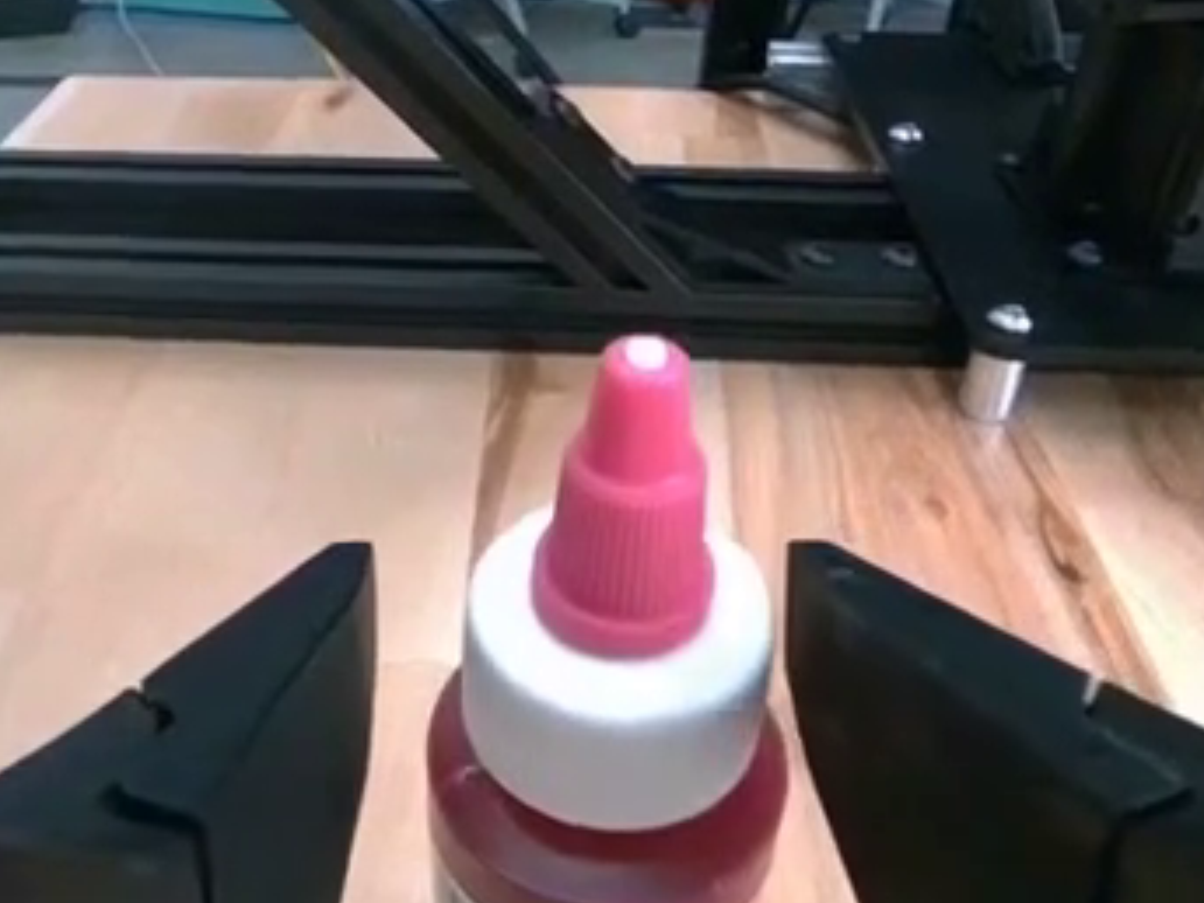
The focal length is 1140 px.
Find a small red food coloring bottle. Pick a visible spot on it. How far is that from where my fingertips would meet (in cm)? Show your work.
Where the fingertips would meet: at (593, 582), depth ≈ 10.9 cm
Small red food coloring bottle: at (600, 736), depth ≈ 9.0 cm
Forward = object depth - fingertip depth = 9.0 - 10.9 = -1.9 cm
Right of the fingertips ≈ -0.1 cm
Down from the fingertips ≈ 0.9 cm
Straight-line distance = √(forward² + right² + down²) = √((-1.9)² + (-0.1)² + 0.9²) = 2.1 cm
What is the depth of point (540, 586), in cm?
9.2
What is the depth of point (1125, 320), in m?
0.26
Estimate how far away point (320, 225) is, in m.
0.32
